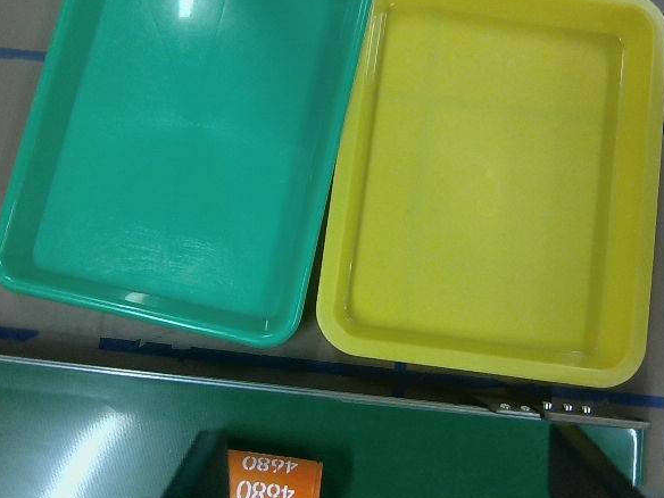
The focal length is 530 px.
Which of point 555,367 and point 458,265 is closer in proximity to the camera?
point 555,367

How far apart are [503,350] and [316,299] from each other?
156mm

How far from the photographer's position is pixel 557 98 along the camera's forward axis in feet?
1.488

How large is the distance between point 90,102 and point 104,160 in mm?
52

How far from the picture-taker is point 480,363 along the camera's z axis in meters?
0.409

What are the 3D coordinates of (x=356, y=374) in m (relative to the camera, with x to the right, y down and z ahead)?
(0.020, 0.104, 0.436)

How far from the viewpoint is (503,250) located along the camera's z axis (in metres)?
0.442

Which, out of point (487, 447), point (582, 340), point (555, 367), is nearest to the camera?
point (487, 447)

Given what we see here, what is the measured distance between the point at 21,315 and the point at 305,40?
0.330m

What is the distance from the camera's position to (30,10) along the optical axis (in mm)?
463

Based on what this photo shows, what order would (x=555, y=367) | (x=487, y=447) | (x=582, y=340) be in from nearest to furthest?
(x=487, y=447) < (x=555, y=367) < (x=582, y=340)

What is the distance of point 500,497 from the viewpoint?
1.181 ft

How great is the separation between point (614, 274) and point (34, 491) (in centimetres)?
46.3

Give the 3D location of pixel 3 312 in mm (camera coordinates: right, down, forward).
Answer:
(-269, 52, 440)

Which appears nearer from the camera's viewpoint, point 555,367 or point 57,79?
point 555,367

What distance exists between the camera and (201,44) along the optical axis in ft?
1.497

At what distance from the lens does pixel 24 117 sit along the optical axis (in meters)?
0.455

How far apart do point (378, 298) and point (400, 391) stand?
7.8cm

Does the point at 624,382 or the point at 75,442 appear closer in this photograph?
the point at 75,442

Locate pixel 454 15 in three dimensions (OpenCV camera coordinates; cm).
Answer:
(10.7, -20.5, 46.0)

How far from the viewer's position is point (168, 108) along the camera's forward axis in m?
0.452

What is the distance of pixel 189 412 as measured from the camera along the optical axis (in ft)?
1.202

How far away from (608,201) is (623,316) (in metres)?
0.098
